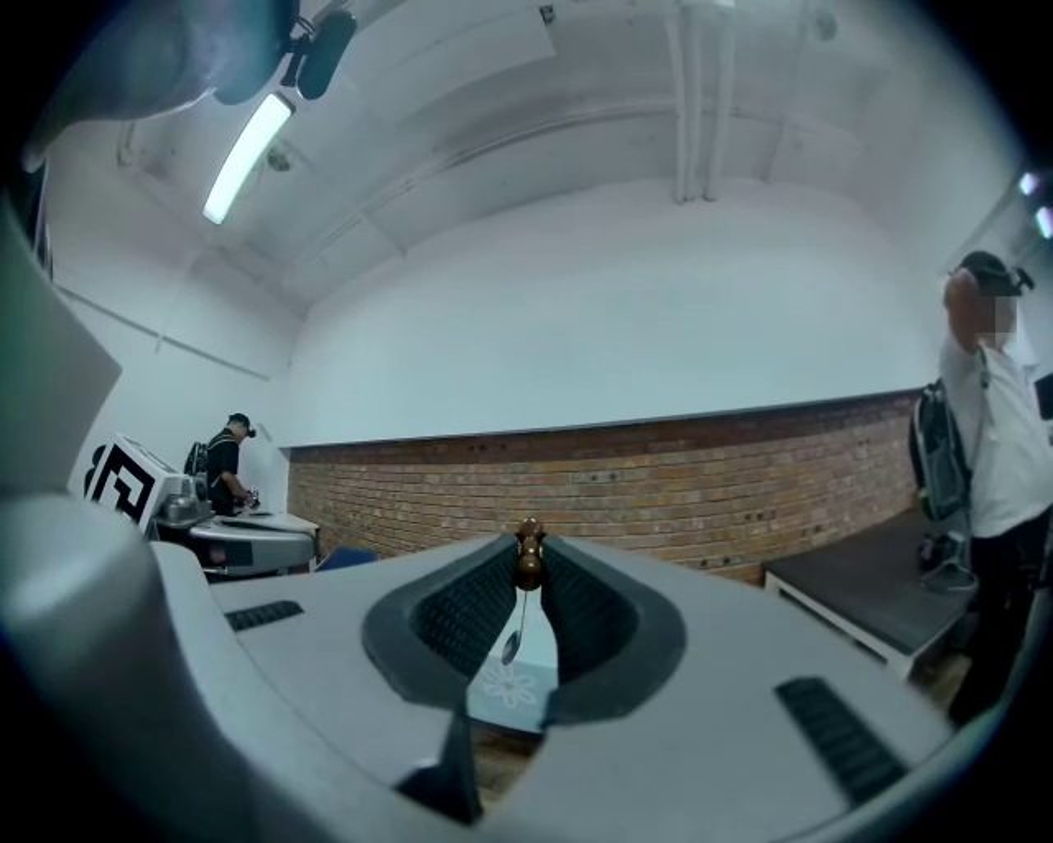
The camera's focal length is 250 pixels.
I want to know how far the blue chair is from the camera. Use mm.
1012
